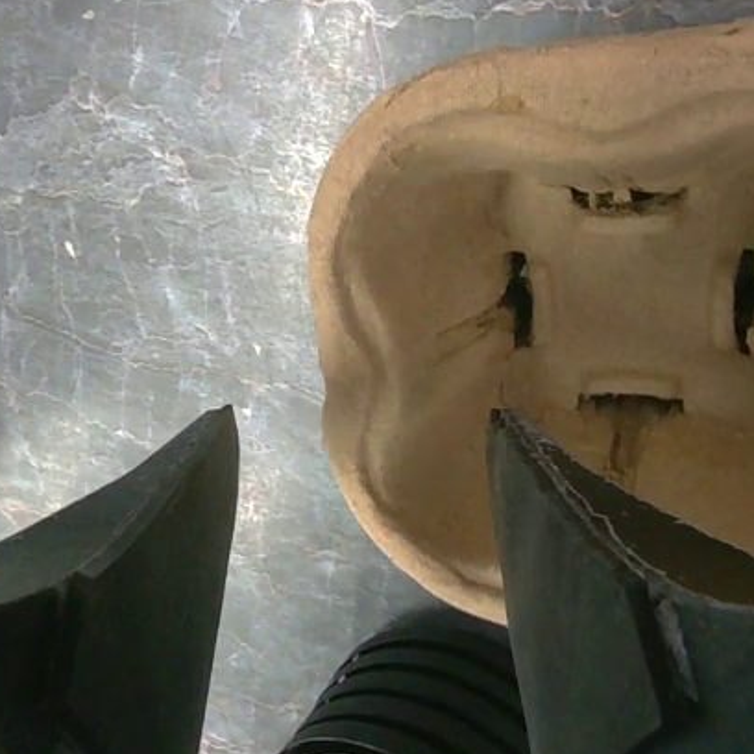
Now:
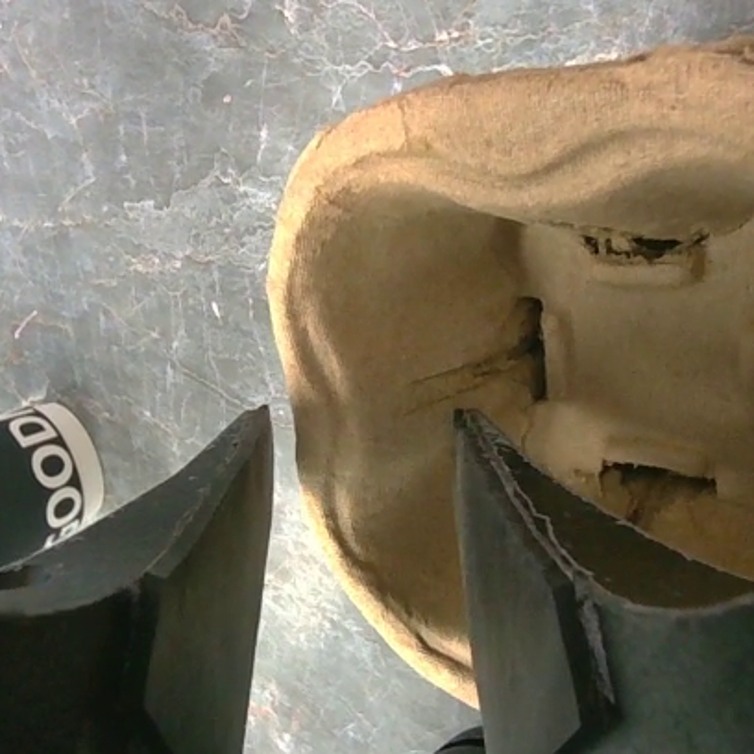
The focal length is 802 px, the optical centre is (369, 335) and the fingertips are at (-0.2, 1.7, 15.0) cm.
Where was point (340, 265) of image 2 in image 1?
[381, 222]
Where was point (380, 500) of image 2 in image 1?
[405, 449]
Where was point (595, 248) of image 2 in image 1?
[584, 203]
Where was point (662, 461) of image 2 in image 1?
[638, 388]
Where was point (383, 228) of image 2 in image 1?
[416, 185]
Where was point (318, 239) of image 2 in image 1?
[369, 196]
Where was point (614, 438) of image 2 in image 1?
[594, 374]
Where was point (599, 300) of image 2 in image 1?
[584, 250]
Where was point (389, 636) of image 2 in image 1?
[420, 576]
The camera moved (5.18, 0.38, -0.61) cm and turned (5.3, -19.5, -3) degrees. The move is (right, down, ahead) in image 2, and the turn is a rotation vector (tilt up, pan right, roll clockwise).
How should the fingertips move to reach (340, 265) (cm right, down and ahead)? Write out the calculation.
In image 1: (381, 222)
Lens distortion: small
Corrected for the turn = (381, 222) rotated by (-5.3, 19.5, 3) degrees = (670, 301)
Shift in x = 670 − 340 = 330 px
Pixels from centre = 670 − 369 = 301 px
Depth = (focal length × move right − pixels from centre × move ahead) / shift = (802 × 5.18 − 301 × (-0.61)) / 330 = (4154.36 − (-183.61)) / 330 = 4337.97 / 330 = 13.1 cm
Right of the camera = (x − centre x) × depth / focal length = (340 − 369) × 13.1 / 802 = -0.5 cm
Down from the camera = (y − centre y) × depth / focal length = (265 − 335) × 13.1 / 802 = -1.1 cm
Offset = (right, down, depth) − fingertips = (-0.5, -1.1, 13.1) − (-0.2, 1.7, 15.0) = (-0.3, -2.8, -1.9) cm
Between the fingers? no
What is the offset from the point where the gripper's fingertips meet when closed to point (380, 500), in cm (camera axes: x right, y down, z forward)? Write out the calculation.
In image 1: (405, 449)
Lens distortion: small
Corrected for the turn = (405, 449) rotated by (-5.3, 19.5, 3) degrees = (689, 548)
Shift in x = 689 − 380 = 309 px
Pixels from centre = 689 − 369 = 320 px
Depth = (focal length × move right − pixels from centre × move ahead) / shift = (802 × 5.18 − 320 × (-0.61)) / 309 = (4154.36 − (-195.2)) / 309 = 4349.56 / 309 = 14.1 cm
Right of the camera = (x − centre x) × depth / focal length = (380 − 369) × 14.1 / 802 = 0.2 cm
Down from the camera = (y − centre y) × depth / focal length = (500 − 335) × 14.1 / 802 = 2.9 cm
Offset = (right, down, depth) − fingertips = (0.2, 2.9, 14.1) − (-0.2, 1.7, 15.0) = (0.4, 1.2, -0.9) cm
Between the fingers? yes
